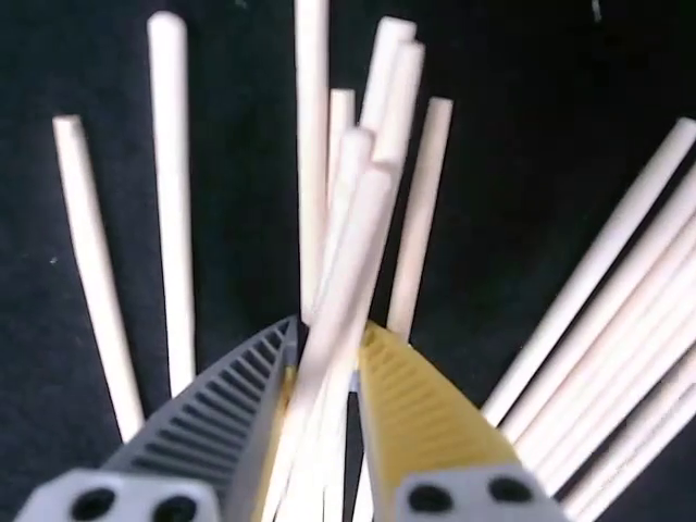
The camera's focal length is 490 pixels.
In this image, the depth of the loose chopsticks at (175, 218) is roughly 11.6 centimeters.
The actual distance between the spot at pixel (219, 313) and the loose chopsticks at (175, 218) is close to 2.9 centimeters.
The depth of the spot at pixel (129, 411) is 14.7 centimeters.
